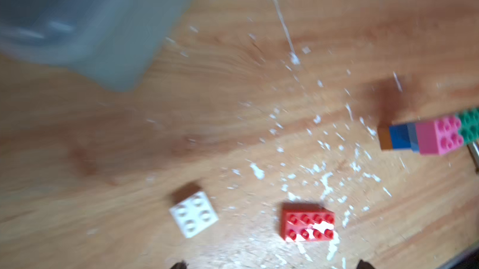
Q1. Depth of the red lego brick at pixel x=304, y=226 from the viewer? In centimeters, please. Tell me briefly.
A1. 23.5 centimetres.

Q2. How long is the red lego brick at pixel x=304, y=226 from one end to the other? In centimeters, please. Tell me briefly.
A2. Roughly 6.8 centimetres.

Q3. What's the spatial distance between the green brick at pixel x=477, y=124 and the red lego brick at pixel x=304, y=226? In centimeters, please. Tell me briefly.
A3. Estimated: 21.7 centimetres.

